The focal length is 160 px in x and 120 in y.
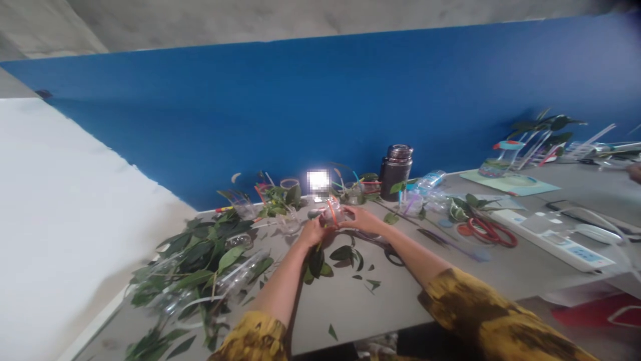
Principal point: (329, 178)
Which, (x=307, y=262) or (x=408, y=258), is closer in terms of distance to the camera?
(x=408, y=258)

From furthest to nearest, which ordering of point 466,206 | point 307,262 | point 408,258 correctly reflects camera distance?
point 466,206
point 307,262
point 408,258

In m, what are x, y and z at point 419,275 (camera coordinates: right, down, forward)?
(0.185, 0.264, 0.325)

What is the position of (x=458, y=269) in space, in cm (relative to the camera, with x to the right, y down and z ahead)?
(23.8, 22.1, 29.3)

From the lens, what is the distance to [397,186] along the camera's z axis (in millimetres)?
496

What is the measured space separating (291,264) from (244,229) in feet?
0.72

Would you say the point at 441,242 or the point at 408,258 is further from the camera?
the point at 441,242

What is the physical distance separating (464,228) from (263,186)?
2.146ft

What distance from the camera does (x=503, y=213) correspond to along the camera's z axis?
465 millimetres

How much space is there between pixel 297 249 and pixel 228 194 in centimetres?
34.6

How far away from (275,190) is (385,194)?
0.39m

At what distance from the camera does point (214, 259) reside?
15.06 inches

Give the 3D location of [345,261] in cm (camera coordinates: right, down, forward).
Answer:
(3.8, 25.9, 37.4)

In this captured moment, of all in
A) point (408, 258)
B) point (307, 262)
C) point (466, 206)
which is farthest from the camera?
point (466, 206)

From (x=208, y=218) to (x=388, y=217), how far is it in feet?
2.15

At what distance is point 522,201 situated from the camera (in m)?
0.54

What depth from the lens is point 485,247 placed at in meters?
0.39

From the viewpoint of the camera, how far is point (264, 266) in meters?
0.40

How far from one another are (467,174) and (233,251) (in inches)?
37.91

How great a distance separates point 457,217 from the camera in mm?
468

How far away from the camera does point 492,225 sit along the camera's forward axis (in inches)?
17.42

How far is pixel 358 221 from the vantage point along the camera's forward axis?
16.83 inches
